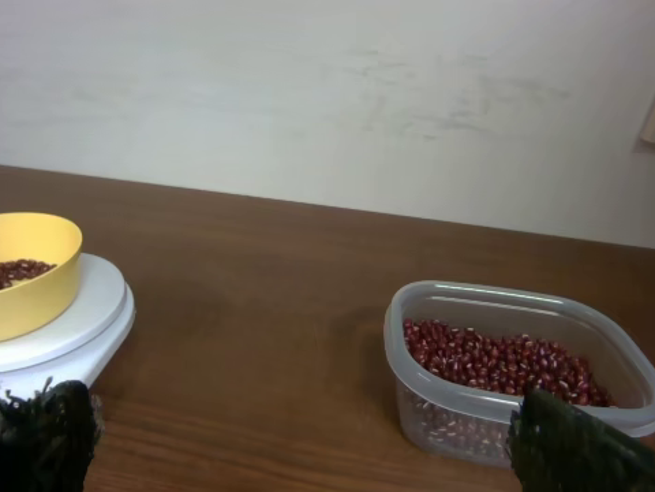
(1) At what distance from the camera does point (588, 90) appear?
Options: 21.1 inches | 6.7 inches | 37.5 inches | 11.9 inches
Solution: 21.1 inches
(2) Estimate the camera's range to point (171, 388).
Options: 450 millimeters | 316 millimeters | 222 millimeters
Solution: 316 millimeters
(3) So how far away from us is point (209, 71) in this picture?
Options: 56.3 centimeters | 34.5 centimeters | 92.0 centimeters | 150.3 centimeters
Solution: 56.3 centimeters
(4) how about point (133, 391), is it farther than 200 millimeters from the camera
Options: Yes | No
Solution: Yes
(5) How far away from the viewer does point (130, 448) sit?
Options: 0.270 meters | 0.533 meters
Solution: 0.270 meters
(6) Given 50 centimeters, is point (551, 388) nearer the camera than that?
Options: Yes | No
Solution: Yes
